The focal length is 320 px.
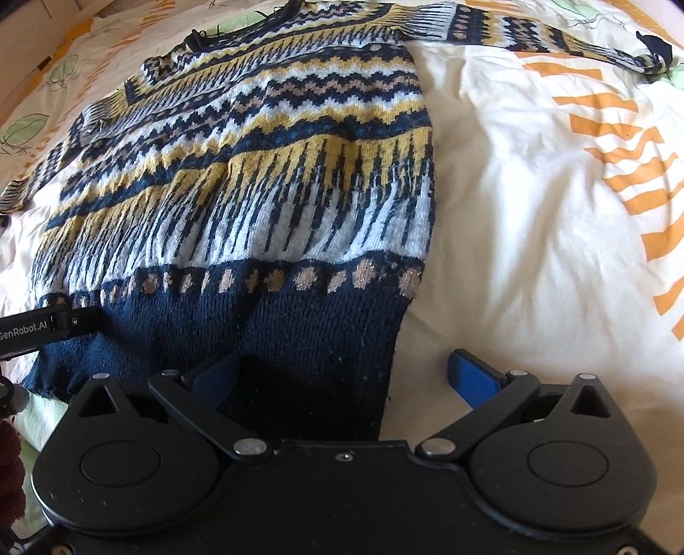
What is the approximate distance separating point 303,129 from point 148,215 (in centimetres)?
12.3

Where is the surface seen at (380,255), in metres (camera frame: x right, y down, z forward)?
(0.014, -0.010, 0.126)

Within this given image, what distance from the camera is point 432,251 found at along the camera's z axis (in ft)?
0.465

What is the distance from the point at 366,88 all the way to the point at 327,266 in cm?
14.3

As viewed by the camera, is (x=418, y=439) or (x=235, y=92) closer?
(x=418, y=439)

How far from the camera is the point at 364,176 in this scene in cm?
16.6

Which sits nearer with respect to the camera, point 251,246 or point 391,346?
point 391,346

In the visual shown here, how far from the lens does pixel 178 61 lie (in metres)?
0.334

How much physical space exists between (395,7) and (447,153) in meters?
0.287

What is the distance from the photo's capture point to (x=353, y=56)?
213mm

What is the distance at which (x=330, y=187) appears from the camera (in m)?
0.160

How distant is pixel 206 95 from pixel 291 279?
0.245 m

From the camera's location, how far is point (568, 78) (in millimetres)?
179

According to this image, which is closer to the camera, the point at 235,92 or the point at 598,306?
the point at 598,306

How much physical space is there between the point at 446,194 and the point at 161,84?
0.416 m

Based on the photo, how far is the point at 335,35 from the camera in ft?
0.842

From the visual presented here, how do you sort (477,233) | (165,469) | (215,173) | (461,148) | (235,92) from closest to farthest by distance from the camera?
(165,469) < (477,233) < (461,148) < (215,173) < (235,92)

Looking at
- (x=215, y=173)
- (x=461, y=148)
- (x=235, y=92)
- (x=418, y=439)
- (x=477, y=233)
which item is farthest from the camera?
(x=235, y=92)

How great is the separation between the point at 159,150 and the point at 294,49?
0.169m

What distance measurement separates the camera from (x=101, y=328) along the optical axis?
154mm

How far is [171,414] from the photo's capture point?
6.7 cm

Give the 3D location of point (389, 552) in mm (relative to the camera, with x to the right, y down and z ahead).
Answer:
(6, 39, 33)

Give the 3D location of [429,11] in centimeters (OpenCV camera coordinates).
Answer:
(9.6, -31.1, 26.2)
